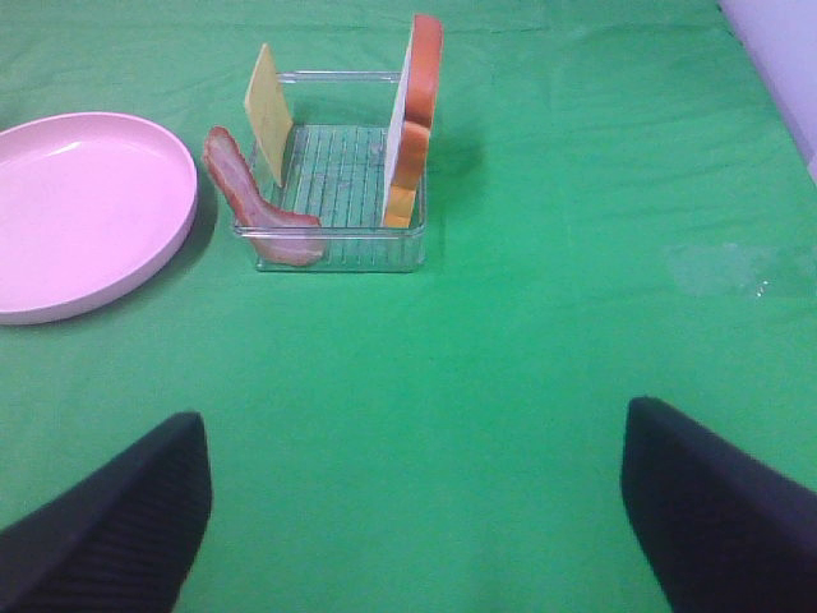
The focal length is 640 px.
how far is the tray at (333, 160) away from the gripper tips
A rough figure will do.
Answer: Something like 18 in.
Please estimate the fingertips' distance from the bacon strip at (225, 162). A rough figure will do.
Answer: roughly 14 in
